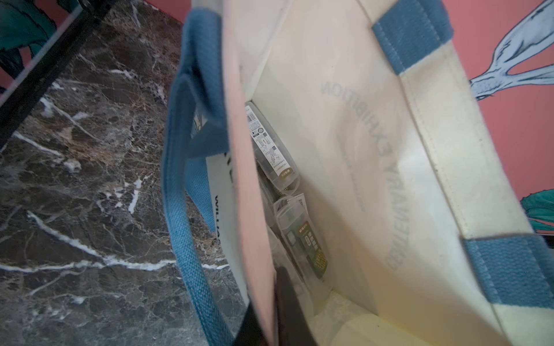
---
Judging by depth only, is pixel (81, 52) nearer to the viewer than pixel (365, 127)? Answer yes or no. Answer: no
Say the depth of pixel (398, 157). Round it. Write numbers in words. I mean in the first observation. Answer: fourteen centimetres
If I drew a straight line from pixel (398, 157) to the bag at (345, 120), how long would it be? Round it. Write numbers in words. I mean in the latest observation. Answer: five centimetres
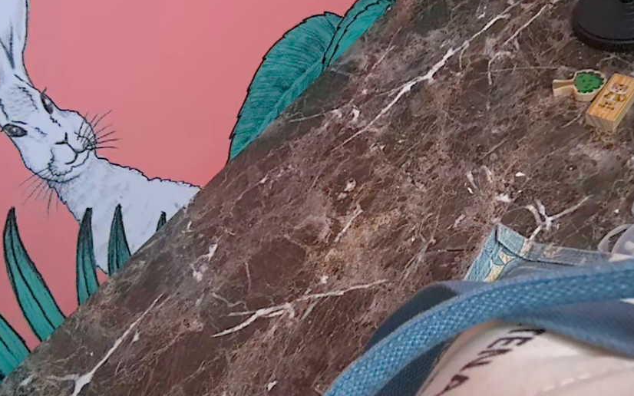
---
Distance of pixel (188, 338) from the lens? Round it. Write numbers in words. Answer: fifty-two centimetres
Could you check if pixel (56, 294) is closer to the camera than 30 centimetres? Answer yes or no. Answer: no
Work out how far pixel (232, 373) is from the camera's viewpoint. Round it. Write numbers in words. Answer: forty-seven centimetres
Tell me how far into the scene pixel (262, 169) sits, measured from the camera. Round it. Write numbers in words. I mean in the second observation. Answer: sixty-four centimetres
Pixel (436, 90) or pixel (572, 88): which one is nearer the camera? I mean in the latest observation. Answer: pixel (572, 88)
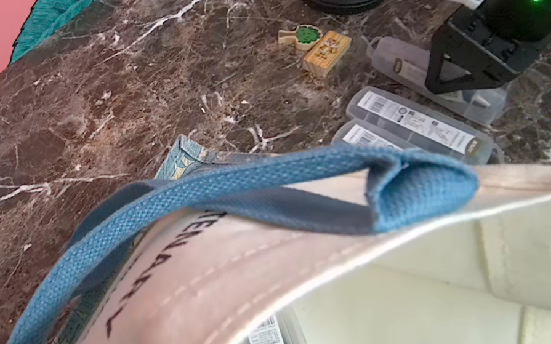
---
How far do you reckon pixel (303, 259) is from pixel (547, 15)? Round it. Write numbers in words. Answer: thirty-four centimetres
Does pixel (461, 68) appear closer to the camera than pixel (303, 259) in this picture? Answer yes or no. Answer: no
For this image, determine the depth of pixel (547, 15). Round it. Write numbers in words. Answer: thirty-six centimetres
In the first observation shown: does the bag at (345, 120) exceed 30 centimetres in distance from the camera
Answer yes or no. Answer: no
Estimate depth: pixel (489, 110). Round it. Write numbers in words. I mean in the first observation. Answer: thirty centimetres
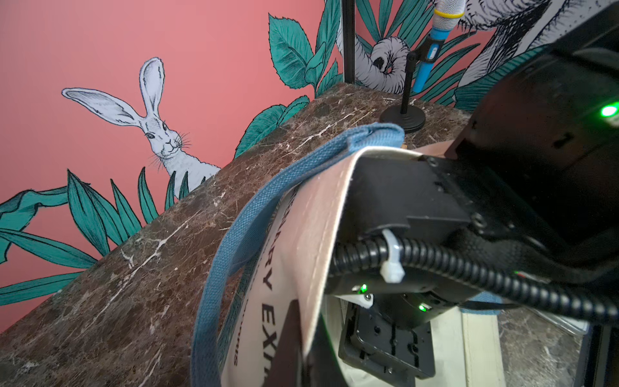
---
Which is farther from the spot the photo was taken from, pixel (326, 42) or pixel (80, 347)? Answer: pixel (326, 42)
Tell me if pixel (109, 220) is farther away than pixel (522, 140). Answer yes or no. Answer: yes
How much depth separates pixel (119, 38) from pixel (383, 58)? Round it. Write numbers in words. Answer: forty-one centimetres
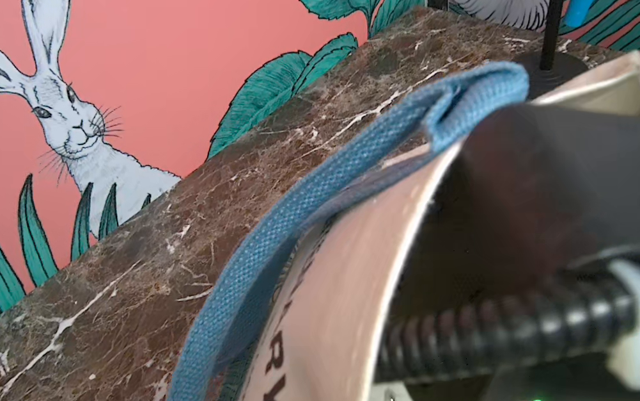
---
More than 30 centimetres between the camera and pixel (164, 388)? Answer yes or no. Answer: yes
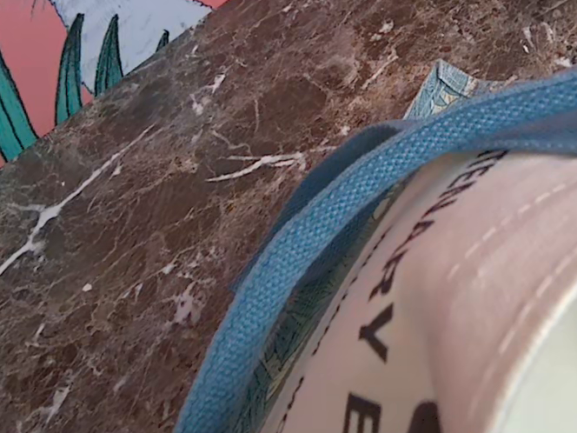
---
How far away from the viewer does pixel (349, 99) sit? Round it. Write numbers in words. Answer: forty-nine centimetres
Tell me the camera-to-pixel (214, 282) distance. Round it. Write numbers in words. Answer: forty-five centimetres
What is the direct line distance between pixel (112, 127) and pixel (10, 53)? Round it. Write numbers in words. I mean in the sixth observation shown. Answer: nine centimetres
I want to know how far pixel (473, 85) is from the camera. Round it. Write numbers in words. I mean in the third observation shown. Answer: forty-one centimetres
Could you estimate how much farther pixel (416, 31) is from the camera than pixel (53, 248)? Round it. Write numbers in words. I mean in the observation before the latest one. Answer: twenty-three centimetres
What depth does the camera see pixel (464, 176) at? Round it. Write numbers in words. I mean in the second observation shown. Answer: fifty centimetres
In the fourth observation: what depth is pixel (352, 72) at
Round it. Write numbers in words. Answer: eighty-eight centimetres
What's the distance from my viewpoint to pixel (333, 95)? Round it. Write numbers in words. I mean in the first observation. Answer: sixteen centimetres
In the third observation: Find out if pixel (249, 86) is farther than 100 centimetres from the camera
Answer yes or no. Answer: no
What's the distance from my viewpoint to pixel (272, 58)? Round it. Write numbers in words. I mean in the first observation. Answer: eighteen centimetres
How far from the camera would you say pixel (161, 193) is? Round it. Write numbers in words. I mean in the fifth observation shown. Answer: sixty-two centimetres
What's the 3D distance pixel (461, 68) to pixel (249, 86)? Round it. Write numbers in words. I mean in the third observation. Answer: twenty-one centimetres
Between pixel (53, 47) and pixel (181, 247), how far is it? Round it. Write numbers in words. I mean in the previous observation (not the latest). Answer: twenty-four centimetres
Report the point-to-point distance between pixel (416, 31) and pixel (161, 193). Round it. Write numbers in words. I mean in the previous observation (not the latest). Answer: fifty-one centimetres
